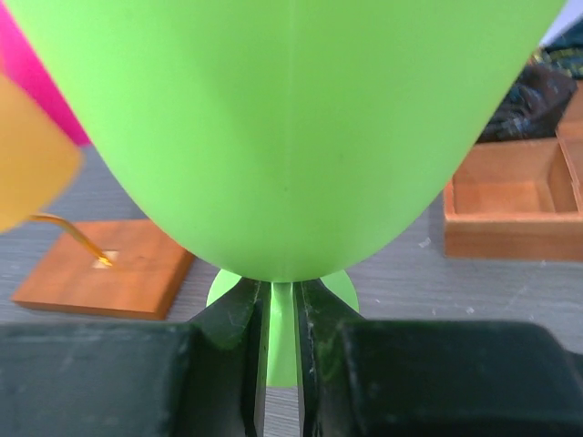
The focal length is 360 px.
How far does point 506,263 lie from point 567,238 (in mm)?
45

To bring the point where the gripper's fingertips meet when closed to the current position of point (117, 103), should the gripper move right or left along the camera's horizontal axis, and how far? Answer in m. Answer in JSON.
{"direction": "left", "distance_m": 0.025}

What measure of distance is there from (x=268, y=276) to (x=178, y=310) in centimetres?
28.1

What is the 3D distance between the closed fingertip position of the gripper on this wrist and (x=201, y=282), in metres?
0.236

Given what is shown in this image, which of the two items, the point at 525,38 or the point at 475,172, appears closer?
the point at 525,38

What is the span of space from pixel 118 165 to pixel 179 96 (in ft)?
0.085

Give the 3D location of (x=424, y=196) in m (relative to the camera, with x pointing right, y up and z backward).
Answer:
(0.029, 0.006, -0.076)

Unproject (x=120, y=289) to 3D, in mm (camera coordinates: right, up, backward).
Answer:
(-170, -68, -365)

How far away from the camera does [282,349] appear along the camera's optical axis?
0.162m

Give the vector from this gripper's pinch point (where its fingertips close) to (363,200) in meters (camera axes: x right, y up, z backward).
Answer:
(0.017, 0.022, 0.080)

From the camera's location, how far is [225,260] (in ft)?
0.292

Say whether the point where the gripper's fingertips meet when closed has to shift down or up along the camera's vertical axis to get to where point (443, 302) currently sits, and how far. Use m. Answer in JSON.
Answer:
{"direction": "down", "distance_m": 0.044}

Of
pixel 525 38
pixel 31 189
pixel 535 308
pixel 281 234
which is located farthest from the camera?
pixel 535 308

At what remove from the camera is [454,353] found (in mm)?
32

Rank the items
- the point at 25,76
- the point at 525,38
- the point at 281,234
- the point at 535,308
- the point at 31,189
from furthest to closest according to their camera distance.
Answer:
the point at 25,76
the point at 535,308
the point at 31,189
the point at 281,234
the point at 525,38

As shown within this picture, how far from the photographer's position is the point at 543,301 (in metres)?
0.255

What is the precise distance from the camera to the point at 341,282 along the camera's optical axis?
0.582 feet

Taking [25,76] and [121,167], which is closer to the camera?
[121,167]

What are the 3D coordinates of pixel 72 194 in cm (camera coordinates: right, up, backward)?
(-35.3, 4.7, -58.5)

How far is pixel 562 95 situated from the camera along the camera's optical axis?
0.285 metres

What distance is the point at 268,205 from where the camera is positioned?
0.068 meters

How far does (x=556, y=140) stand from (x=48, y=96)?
1.478ft

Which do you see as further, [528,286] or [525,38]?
[528,286]

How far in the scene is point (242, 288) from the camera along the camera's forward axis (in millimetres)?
106

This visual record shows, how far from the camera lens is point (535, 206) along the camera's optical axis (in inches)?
12.03

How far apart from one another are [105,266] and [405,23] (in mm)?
420

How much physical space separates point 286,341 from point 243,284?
6.5 centimetres
